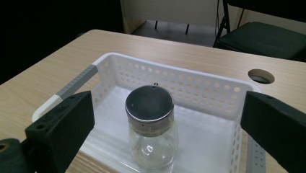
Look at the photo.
What's the distance from my viewpoint to pixel 279,70? Answer: Around 0.343 m
Tell me the distance from the camera to pixel 197,74. Answer: Around 0.240 m
Taking depth into account, what's the distance between pixel 237,158 and pixel 197,74? Answer: Around 0.123 m
Figure out whether pixel 182,164 or pixel 237,158 is nearer the camera. Answer: Pixel 237,158
